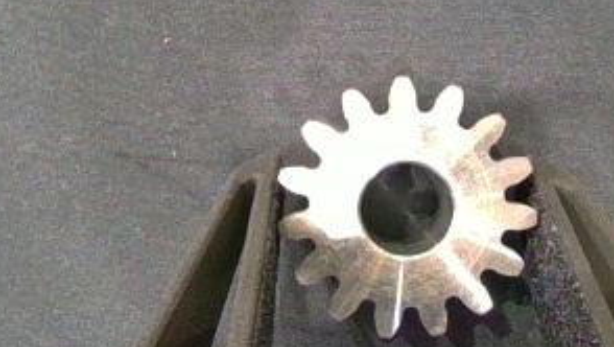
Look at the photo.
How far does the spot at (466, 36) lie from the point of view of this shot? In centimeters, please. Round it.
Roughly 13 cm.
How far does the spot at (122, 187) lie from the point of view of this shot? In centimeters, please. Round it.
Roughly 14 cm.
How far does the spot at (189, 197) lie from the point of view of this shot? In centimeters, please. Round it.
Roughly 13 cm.
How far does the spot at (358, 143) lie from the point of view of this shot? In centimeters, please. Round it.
Roughly 11 cm.
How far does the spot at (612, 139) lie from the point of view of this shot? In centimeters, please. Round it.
Roughly 13 cm.
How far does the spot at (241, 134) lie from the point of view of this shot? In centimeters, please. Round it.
Roughly 13 cm.
